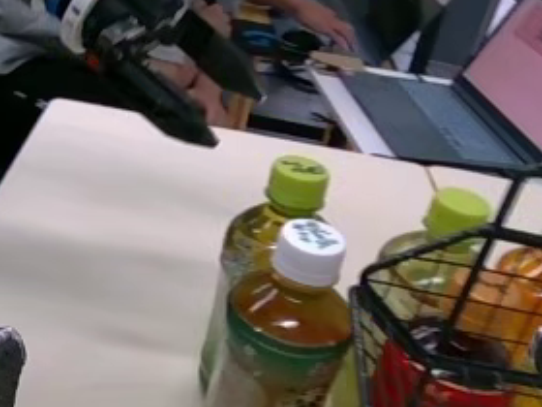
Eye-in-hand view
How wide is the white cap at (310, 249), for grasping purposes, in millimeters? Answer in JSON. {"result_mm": 27}
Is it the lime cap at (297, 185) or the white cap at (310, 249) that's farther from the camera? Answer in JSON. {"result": "lime cap"}
